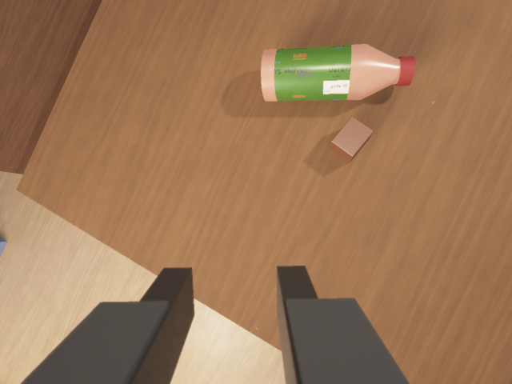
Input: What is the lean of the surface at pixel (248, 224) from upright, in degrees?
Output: 90 deg
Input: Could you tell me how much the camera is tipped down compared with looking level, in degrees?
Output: 77 deg
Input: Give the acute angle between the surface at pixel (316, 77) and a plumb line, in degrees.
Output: 58 deg
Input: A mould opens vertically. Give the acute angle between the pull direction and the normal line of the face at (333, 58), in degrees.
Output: 5 deg
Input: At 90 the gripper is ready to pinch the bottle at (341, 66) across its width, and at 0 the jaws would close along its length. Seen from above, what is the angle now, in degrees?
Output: 5 deg
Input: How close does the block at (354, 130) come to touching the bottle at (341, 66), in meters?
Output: 0.023 m
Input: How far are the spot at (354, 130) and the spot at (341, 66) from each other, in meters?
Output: 0.068 m
